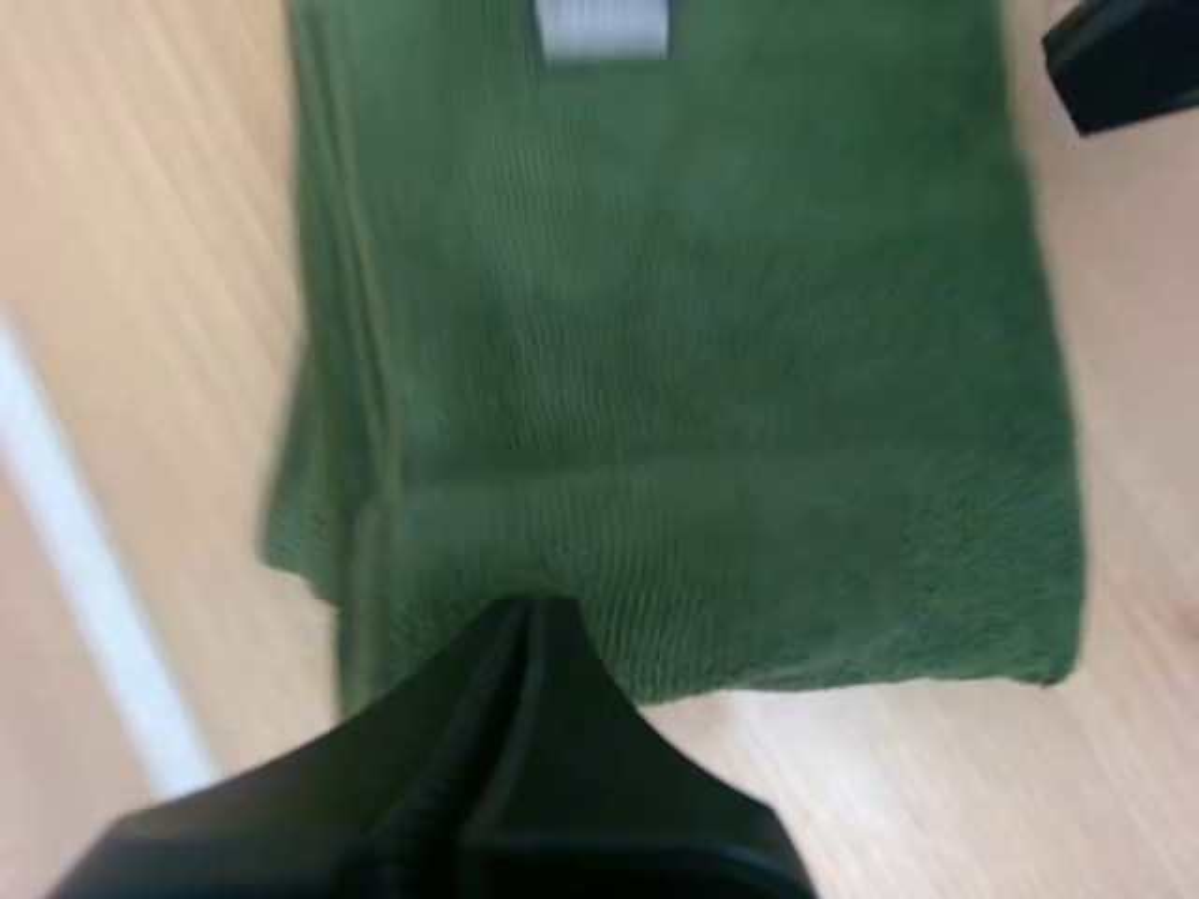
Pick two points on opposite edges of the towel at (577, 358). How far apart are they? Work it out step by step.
Physical span ~ 20.5 cm
Edge pixels: (302, 358), (1061, 358)
Apparent span = 1061 - 302 = 759 px
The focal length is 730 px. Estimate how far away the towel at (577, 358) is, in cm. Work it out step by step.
Distance from the camera = focal length * physical span / apparent span = 730 * 20.5 / 759 = 19.7 cm
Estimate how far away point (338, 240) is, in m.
0.187
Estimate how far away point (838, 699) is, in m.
0.186
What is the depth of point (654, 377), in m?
0.185
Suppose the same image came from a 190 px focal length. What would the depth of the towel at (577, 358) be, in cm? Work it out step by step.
Distance from the camera = focal length * physical span / apparent span = 190 * 20.5 / 759 = 5.1 cm
